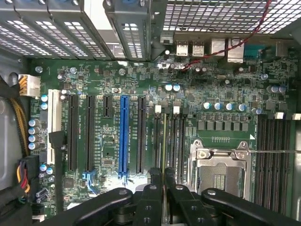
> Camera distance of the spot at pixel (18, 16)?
12.0 cm
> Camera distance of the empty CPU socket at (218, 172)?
22.1 cm
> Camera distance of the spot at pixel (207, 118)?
22.1 cm
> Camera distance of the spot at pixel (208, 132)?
22.2 cm
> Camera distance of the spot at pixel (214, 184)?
22.1 cm
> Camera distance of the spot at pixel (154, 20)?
16.1 cm
